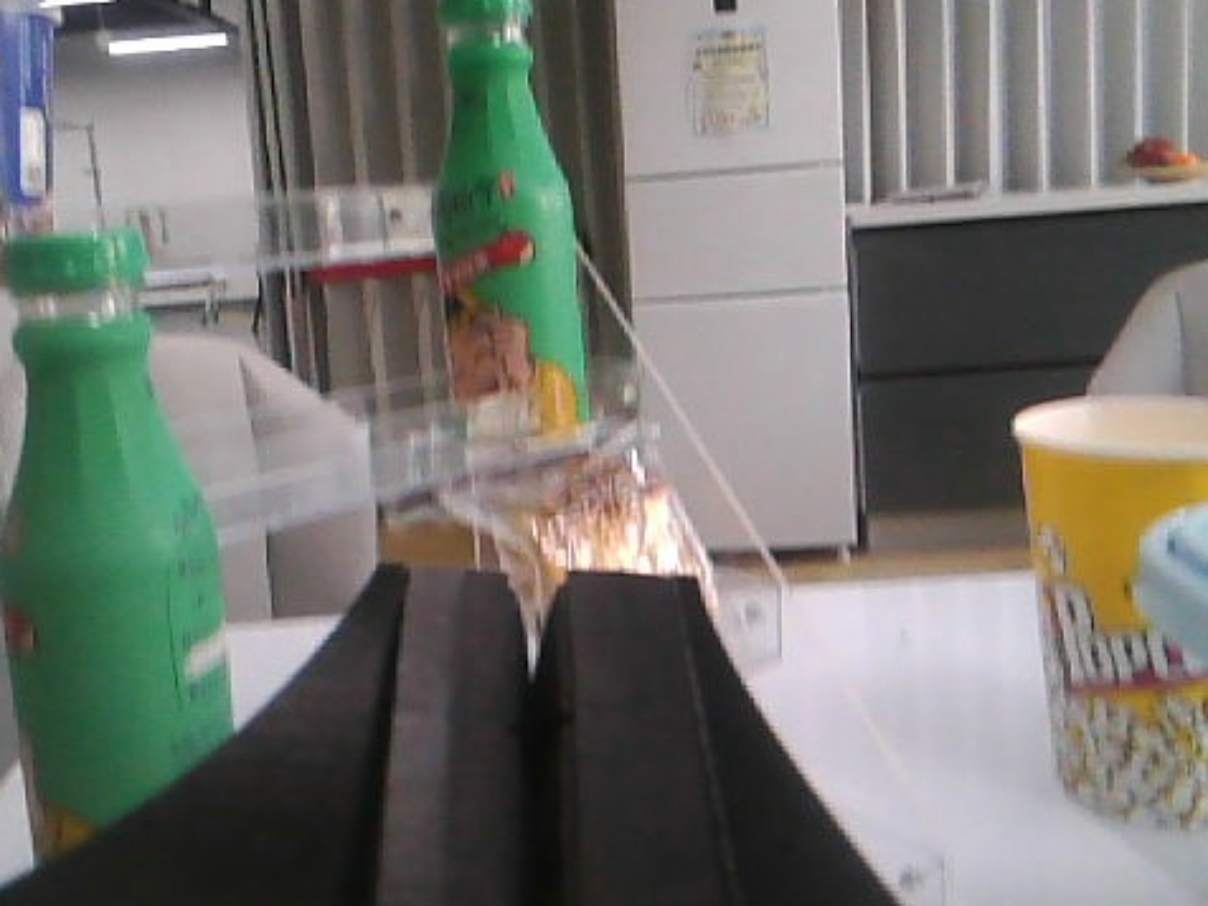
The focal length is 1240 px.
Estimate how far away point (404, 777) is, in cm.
8.5
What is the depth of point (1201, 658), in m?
0.348
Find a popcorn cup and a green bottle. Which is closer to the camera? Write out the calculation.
Popcorn cup: pixel (1107, 460), depth: about 55.7 cm
Green bottle: pixel (110, 549), depth: about 37.0 cm
Depths: 37.0 < 55.7
Answer: green bottle
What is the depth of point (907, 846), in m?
0.579
